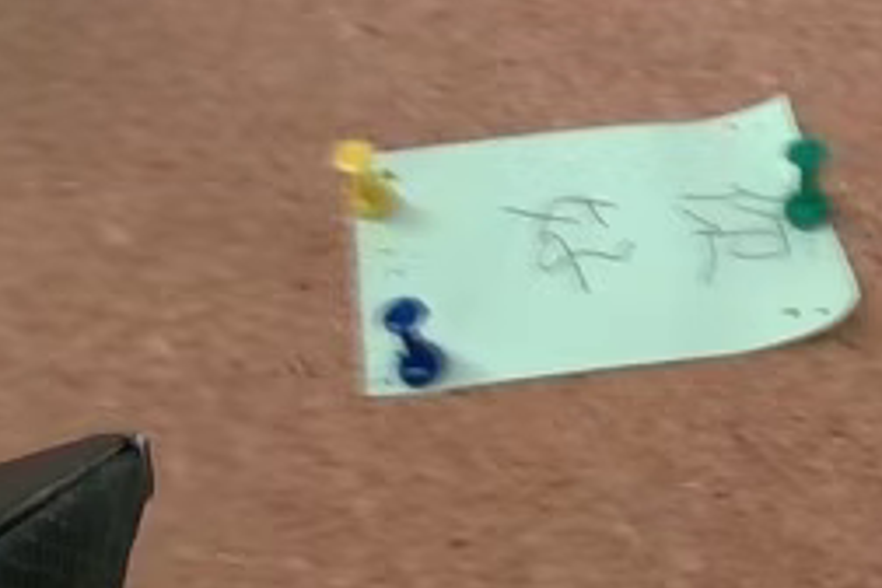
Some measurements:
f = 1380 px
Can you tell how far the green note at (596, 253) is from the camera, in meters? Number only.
0.216
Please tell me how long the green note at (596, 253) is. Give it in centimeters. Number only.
7.7
